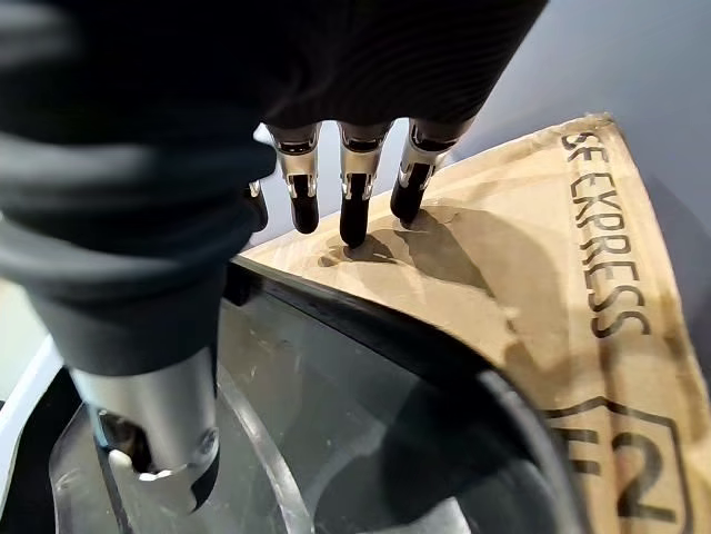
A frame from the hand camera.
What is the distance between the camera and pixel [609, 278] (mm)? Approximately 107 mm.
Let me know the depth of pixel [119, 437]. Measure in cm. Approximately 6.9 cm.
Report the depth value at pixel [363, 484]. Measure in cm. Approximately 11.9 cm.
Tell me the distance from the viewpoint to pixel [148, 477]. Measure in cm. Approximately 7.5 cm.
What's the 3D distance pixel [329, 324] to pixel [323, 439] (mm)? Approximately 45 mm.
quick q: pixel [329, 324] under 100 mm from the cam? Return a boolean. False
